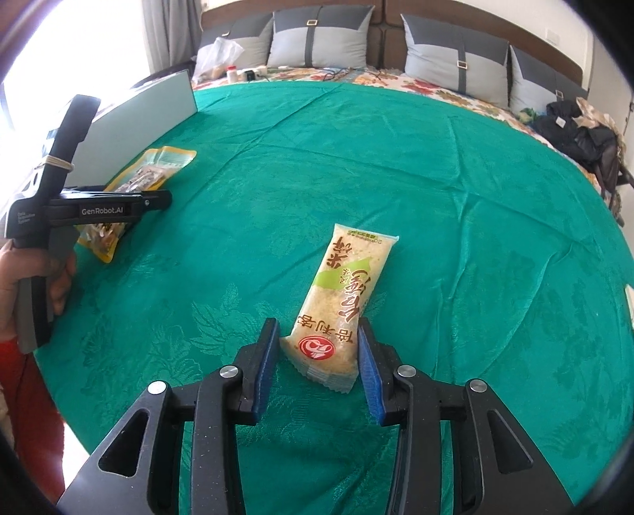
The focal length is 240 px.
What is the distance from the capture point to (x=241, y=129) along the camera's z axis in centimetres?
29.6

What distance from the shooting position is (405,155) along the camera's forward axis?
0.762 ft

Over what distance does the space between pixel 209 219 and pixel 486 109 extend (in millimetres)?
1095

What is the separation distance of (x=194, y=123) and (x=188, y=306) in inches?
14.62

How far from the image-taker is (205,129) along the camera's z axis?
0.32 m

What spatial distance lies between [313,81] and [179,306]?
57.1 cm

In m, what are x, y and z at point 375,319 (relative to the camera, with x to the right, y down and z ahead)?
(0.035, 0.031, 0.128)

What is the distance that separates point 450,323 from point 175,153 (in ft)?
0.98

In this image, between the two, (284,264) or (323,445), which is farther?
(284,264)

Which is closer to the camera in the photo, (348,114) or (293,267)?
(293,267)

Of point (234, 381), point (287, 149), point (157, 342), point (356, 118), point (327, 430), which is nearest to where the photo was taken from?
point (234, 381)

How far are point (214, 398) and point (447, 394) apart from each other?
0.252 ft

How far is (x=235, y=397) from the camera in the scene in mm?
67

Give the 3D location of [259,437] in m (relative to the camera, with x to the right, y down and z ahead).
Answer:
(-0.025, 0.084, 0.092)

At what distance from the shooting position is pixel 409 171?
21.3 centimetres

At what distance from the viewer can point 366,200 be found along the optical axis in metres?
0.19

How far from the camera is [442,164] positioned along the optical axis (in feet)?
0.73

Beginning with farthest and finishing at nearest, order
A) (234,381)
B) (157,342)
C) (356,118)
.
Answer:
(356,118)
(157,342)
(234,381)

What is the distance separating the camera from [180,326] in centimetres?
12.9

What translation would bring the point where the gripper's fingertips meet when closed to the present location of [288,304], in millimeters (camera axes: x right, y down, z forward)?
(-15, -13, 8)

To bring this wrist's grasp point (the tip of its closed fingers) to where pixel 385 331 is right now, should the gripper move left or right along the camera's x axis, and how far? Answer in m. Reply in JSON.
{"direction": "right", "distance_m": 0.038}

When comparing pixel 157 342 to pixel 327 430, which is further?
pixel 157 342

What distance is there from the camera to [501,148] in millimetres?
266

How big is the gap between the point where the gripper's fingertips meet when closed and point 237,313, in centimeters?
4.5

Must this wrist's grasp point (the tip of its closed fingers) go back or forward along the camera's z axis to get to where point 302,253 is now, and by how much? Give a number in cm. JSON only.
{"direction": "forward", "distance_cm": 2.9}

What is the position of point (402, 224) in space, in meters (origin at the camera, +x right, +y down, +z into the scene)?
(0.067, -0.028, 0.170)

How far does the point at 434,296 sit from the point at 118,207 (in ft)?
0.77
